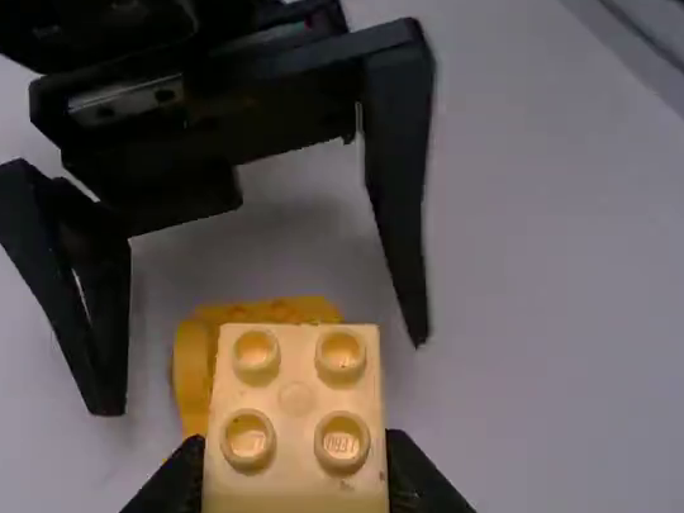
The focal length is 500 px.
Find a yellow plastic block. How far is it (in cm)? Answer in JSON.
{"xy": [297, 469], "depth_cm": 8.3}
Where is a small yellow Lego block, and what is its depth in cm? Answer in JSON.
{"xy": [195, 342], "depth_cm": 16.3}
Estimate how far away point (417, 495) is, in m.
0.068
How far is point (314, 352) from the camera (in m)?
0.094
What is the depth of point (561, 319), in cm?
19.3
